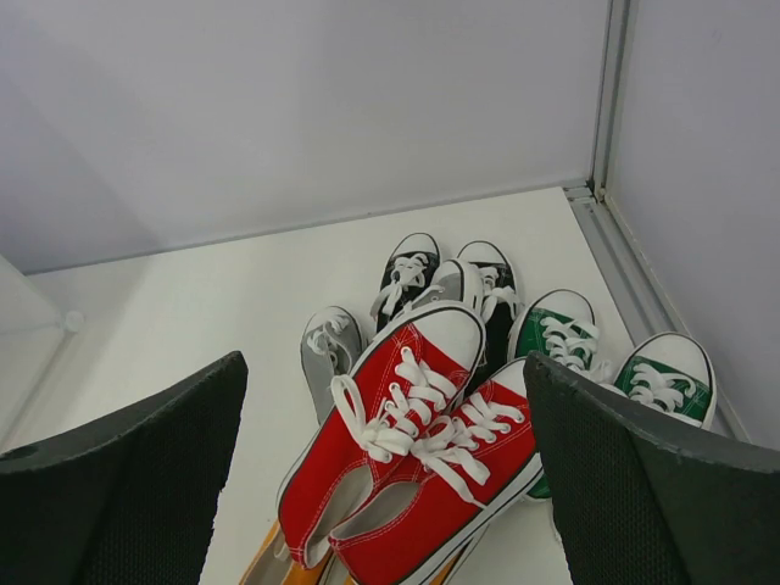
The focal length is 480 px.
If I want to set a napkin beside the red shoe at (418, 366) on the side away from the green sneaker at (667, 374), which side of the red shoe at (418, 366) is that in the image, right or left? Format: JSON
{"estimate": "left"}
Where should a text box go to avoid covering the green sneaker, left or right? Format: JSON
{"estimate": "left"}
